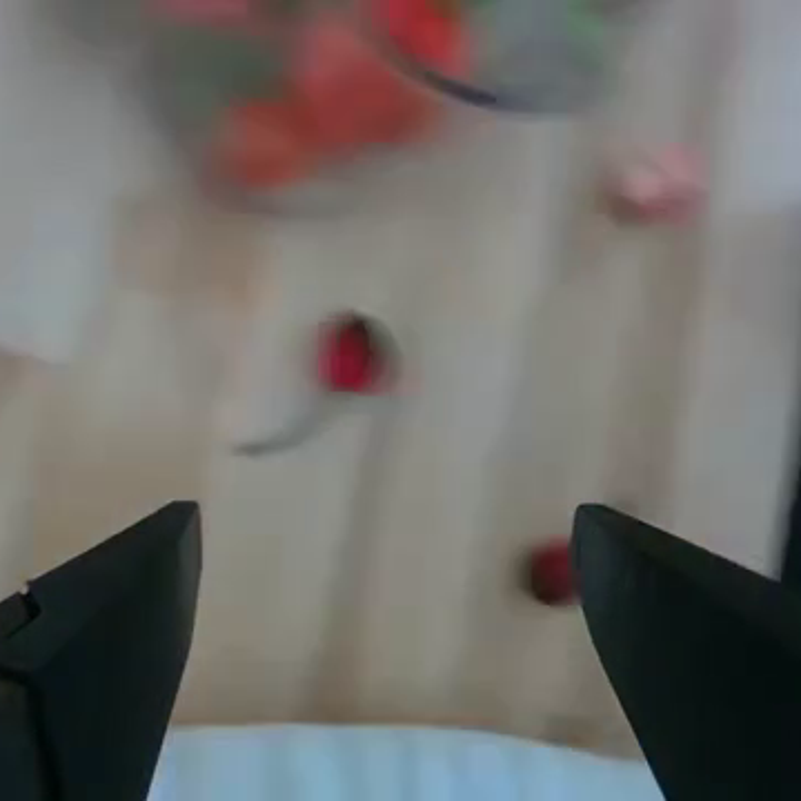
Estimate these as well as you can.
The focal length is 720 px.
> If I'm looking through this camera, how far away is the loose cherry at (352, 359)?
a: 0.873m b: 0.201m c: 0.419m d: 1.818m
b
